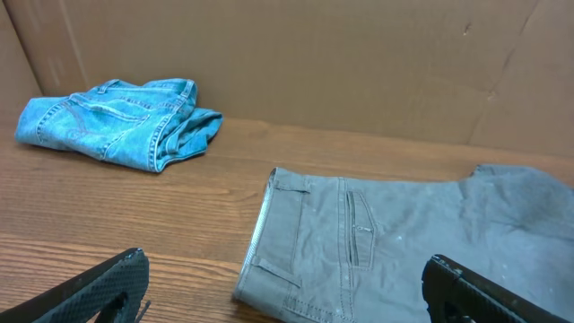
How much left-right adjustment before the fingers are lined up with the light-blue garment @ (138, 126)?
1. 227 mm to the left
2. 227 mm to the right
1. 227 mm to the left
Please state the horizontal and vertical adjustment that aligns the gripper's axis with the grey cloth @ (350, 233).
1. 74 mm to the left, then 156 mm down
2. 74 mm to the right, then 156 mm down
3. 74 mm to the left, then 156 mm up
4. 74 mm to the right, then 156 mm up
2. 74 mm to the right, then 156 mm down
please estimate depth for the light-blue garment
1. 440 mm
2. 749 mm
1. 440 mm
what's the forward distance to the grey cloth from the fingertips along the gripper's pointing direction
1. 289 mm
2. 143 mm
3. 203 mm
3. 203 mm
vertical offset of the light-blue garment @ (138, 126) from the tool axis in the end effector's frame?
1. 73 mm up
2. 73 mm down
2. 73 mm down
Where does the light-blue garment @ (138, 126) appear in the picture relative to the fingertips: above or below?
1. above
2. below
1. above
